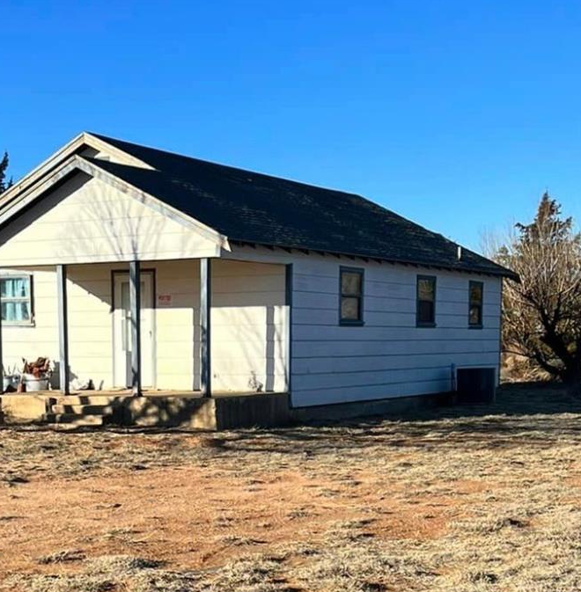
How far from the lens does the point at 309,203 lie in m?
20.7

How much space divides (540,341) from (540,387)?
112cm

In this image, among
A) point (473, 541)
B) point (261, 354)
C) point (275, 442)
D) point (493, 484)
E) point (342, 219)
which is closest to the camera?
point (473, 541)

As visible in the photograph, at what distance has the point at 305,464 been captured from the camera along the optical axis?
12.2 meters

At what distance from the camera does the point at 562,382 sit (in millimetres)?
26330

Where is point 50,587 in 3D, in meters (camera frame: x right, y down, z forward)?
(-1.44, 1.75, 6.05)

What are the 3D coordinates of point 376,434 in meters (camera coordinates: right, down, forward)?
(1.28, 2.09, 15.74)

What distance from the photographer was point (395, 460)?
1266 centimetres

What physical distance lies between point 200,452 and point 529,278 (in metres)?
13.4

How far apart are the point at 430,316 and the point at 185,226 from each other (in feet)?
22.9

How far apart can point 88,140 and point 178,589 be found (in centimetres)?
1293

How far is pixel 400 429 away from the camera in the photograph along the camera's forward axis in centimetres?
1642

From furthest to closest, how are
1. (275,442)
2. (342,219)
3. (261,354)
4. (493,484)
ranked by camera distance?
(342,219), (261,354), (275,442), (493,484)

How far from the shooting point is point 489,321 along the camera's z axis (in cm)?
2320

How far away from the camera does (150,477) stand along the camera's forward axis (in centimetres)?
1104

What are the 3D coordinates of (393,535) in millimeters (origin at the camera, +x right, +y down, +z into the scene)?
(780, 1812, 7867)

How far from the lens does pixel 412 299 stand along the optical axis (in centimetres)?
2027

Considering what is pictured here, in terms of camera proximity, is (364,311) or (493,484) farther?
(364,311)

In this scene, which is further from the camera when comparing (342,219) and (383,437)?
(342,219)

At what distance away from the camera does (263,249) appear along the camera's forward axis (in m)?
16.0

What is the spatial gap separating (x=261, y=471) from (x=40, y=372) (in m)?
8.11

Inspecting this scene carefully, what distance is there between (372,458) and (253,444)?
1.91 metres
